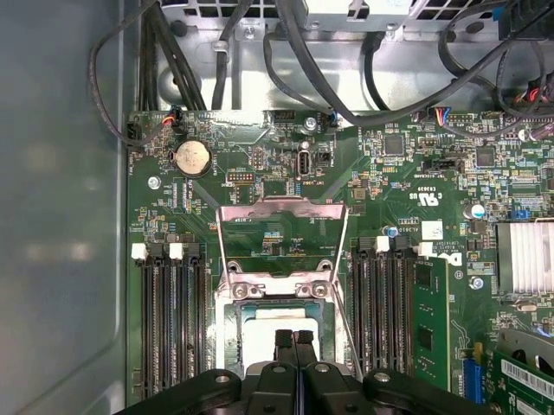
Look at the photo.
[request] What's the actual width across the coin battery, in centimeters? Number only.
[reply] 2.4
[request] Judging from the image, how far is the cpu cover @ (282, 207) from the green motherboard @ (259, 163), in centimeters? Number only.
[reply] 3.3
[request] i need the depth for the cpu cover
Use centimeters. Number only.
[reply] 19.5
